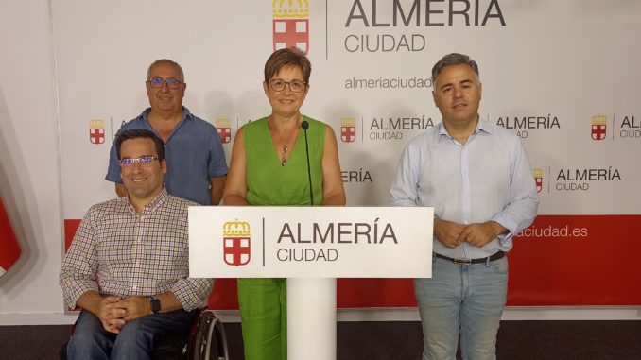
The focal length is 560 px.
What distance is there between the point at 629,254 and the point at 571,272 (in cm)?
41

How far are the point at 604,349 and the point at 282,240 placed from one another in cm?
281

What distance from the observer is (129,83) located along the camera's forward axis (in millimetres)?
3703

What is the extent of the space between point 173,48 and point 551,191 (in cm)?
271

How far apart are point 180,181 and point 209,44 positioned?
45.6 inches

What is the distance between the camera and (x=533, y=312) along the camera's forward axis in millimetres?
3975

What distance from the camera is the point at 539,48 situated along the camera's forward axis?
3.74m

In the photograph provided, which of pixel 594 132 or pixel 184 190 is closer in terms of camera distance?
pixel 184 190

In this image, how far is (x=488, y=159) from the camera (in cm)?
198

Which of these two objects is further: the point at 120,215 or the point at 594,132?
the point at 594,132

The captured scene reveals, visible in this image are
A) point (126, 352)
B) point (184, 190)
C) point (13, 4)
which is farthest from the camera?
point (13, 4)

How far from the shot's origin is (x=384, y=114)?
3758mm

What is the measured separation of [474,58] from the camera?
12.3ft

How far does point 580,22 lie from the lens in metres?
3.72

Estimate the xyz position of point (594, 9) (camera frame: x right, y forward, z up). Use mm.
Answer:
(1813, 3727, 1127)

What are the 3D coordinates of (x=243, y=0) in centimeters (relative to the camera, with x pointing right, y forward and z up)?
(-50, 367, 117)

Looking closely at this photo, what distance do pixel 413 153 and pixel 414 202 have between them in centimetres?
18

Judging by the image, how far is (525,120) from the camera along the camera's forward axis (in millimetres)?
3771

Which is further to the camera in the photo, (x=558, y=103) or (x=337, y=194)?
(x=558, y=103)

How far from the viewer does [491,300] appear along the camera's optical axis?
1.95 m

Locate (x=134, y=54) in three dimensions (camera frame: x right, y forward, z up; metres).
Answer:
(-1.22, 3.68, 0.82)

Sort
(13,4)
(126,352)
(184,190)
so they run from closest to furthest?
(126,352) → (184,190) → (13,4)

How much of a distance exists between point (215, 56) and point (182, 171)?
108 centimetres
